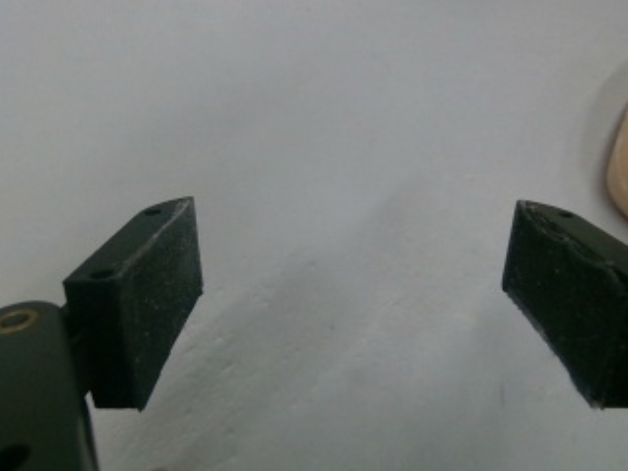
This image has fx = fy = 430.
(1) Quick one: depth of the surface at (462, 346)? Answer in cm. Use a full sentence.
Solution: The camera is separated from the surface at (462, 346) by 13.3 cm.
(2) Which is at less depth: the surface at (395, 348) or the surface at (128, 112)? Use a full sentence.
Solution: Out of the surface at (395, 348) and the surface at (128, 112), closest to the camera is the surface at (395, 348).
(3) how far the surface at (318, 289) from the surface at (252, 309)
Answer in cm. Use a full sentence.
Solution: The surface at (252, 309) lies at a distance from the surface at (318, 289) of about 2.2 cm.
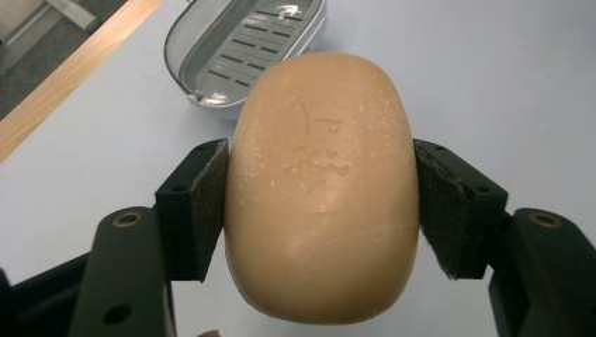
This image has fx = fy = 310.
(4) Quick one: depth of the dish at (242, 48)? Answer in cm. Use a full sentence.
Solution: The camera is separated from the dish at (242, 48) by 23.0 cm.
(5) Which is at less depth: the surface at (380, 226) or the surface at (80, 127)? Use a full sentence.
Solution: Out of the surface at (380, 226) and the surface at (80, 127), closest to the camera is the surface at (380, 226).
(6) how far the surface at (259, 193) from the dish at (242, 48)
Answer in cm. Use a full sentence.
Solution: The dish at (242, 48) lies at a distance from the surface at (259, 193) of about 17.7 cm.
